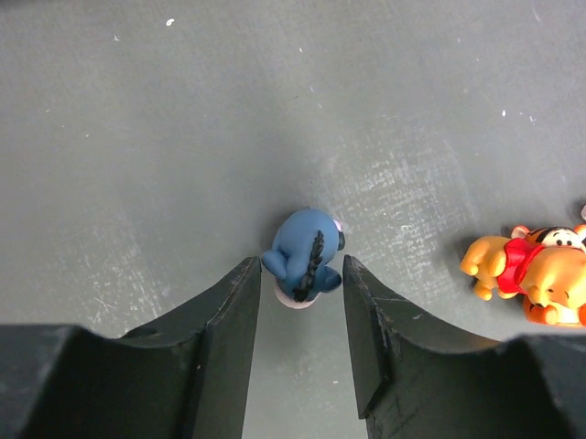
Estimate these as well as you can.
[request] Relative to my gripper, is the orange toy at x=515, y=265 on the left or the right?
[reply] Right.
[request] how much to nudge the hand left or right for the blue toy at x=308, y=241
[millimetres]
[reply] Right: 3 mm.
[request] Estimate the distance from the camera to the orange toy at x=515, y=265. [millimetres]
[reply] 153 mm.
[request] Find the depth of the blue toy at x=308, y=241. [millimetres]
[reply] 140 mm.
